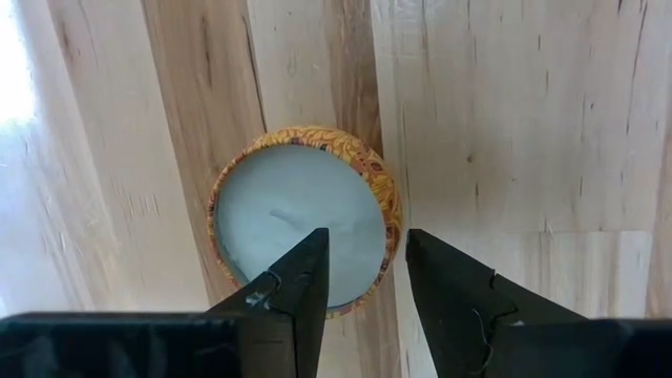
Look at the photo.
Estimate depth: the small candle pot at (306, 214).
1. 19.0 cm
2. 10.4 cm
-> 2
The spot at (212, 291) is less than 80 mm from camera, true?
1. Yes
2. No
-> 2
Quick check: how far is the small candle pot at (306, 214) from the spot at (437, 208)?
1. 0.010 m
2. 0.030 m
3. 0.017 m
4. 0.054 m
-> 4
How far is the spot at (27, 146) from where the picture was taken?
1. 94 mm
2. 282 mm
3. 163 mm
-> 3
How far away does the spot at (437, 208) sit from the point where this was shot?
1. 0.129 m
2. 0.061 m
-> 1
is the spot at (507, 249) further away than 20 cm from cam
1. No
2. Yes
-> 1
